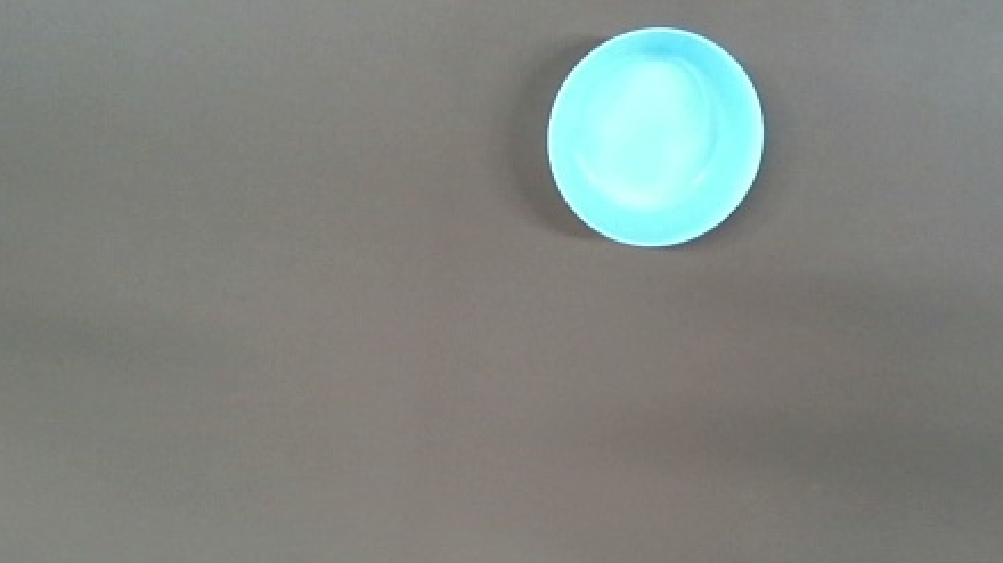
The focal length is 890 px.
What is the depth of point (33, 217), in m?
0.54
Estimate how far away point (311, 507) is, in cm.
59.4
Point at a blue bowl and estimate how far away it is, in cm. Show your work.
Pixel: (655, 133)
Edges: (655, 28), (655, 245)
Size in the image = 245 − 28 = 217 px
Actual size ≈ 12.1 cm
Distance = focal length × actual size / size in the image = 890 × 12.1 / 217 = 49.6 cm
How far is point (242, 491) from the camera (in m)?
0.59
